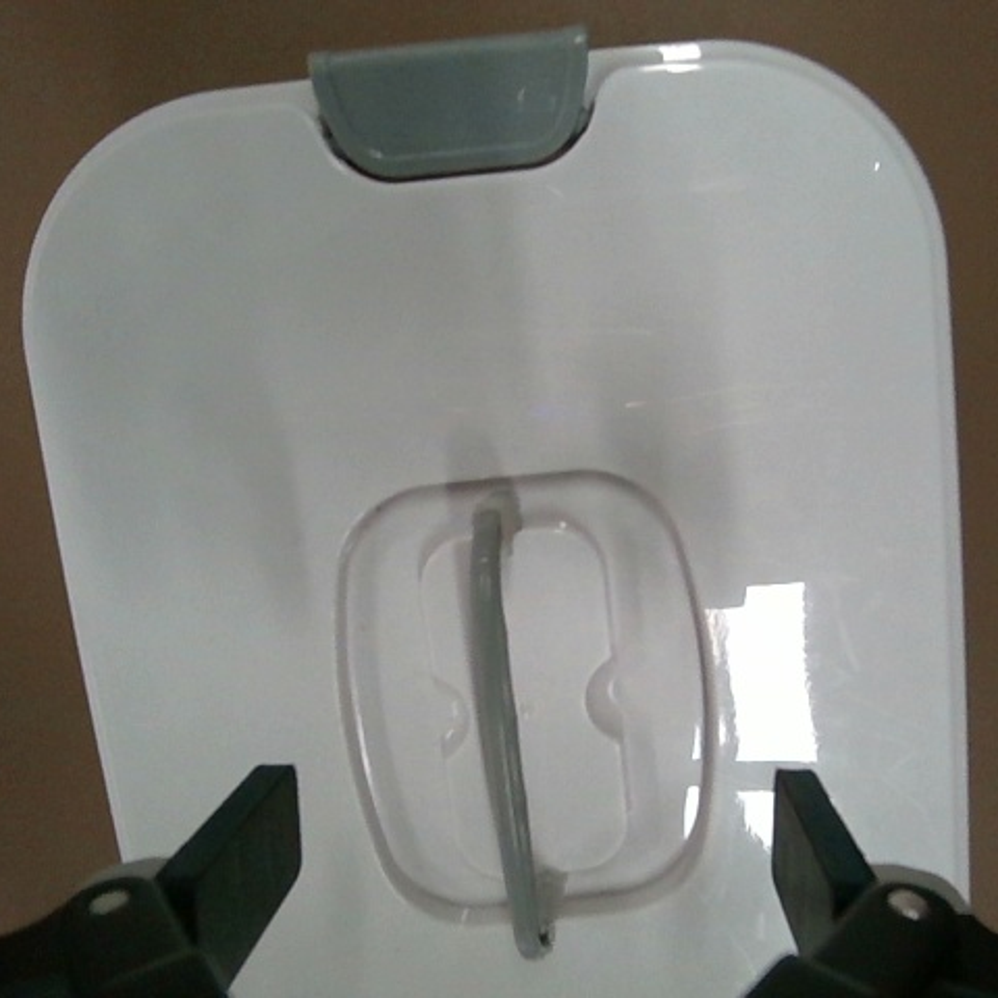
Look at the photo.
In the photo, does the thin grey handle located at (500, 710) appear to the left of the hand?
yes
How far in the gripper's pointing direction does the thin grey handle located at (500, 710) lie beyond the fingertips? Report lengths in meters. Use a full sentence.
Moving straight along its axis, the tool tip reaches the level of the thin grey handle located at (500, 710) after 0.063 meters.
